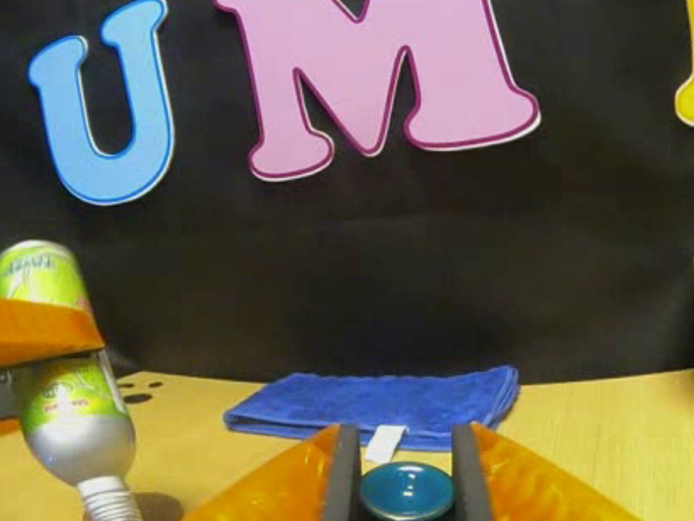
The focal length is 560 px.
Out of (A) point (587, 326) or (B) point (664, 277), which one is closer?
(B) point (664, 277)

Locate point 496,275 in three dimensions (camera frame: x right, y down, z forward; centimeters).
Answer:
(18.2, 2.4, 64.9)

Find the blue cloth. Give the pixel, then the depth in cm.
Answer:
[374,399], 68.7 cm

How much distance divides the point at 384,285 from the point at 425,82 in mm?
300

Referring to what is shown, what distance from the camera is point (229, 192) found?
0.761 meters

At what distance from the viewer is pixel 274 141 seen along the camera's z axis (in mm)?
707

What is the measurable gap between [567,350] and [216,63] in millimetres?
651

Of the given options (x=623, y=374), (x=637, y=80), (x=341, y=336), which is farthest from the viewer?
(x=341, y=336)

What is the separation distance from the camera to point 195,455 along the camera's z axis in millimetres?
625

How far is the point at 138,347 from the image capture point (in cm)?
94.4

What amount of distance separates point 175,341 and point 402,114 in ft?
1.908

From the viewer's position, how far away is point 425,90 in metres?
0.607

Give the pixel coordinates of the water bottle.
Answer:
[67, 386]

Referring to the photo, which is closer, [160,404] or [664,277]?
[664,277]

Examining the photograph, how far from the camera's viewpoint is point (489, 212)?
0.627 metres

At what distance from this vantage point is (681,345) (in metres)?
0.577

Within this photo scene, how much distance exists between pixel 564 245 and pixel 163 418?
0.632 m

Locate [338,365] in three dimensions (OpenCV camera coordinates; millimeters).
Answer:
(-14, 176, 787)

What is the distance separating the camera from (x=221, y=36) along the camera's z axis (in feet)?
2.280
